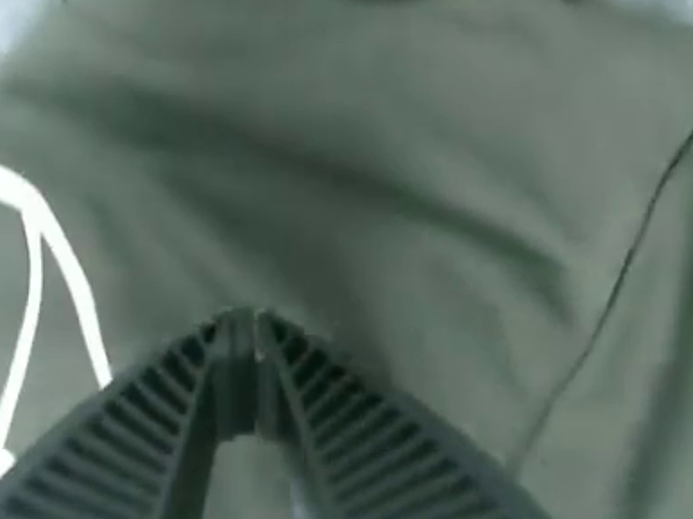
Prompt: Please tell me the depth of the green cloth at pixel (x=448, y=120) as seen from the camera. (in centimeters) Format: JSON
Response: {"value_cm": 15.9}

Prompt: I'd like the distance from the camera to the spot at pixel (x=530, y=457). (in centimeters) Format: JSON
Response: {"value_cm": 16.4}

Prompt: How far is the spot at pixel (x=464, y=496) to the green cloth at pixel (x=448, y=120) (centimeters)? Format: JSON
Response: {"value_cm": 8.6}

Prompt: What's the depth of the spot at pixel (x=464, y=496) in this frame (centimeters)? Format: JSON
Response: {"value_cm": 9.1}

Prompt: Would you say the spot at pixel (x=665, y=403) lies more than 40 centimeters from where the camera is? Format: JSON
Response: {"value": false}

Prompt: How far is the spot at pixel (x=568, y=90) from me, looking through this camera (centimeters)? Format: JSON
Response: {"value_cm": 16.0}

